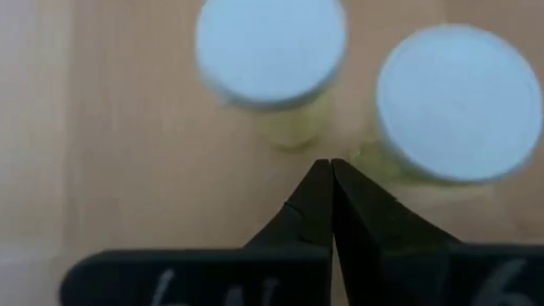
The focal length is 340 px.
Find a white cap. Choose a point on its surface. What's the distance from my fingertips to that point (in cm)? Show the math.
Where the fingertips would meet: pixel (332, 174), depth ≈ 10.9 cm
White cap: pixel (460, 103), depth ≈ 5.3 cm
Ahead = object depth - fingertip depth = 5.3 - 10.9 = -5.6 cm
Right of the fingertips ≈ 1.5 cm
Down from the fingertips ≈ -2.1 cm
Straight-line distance = √(ahead² + right² + down²) = √((-5.6)² + 1.5² + (-2.1)²) = 6.2 cm
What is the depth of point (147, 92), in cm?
12.2
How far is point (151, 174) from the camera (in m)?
0.114
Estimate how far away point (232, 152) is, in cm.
11.5
